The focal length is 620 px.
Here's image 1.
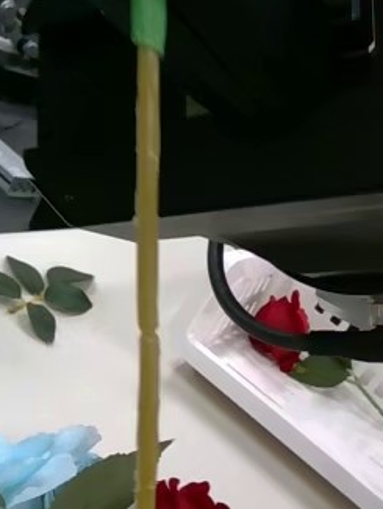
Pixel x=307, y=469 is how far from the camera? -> 56.4 cm
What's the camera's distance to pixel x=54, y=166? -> 12.9 cm
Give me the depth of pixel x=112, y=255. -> 74.7 cm
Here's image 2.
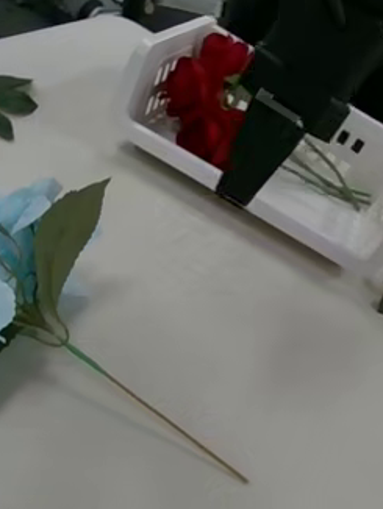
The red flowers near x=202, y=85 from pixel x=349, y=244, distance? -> 26.7 cm
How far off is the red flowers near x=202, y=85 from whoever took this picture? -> 74.8 cm
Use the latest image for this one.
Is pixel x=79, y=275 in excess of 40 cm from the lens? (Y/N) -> Y
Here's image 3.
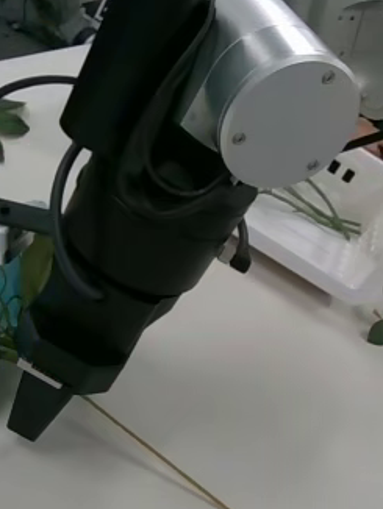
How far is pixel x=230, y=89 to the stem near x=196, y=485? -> 29.0 cm
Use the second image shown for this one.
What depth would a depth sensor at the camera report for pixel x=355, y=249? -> 75.3 cm
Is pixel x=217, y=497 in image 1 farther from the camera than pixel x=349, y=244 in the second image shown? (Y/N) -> N
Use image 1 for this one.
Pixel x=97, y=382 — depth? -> 51.7 cm
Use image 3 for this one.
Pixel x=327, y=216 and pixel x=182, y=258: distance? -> 60.1 cm
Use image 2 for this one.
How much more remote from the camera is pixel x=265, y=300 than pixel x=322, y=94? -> 27.4 cm
